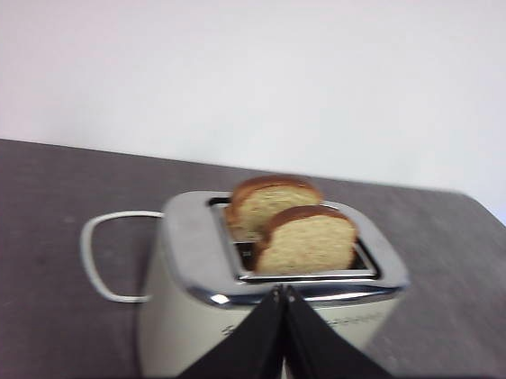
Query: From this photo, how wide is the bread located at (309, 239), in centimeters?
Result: I'd estimate 6.4 cm.
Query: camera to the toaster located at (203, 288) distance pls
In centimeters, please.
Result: I'd estimate 32.8 cm.
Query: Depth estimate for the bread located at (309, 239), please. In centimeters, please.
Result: Looks like 37.5 cm.
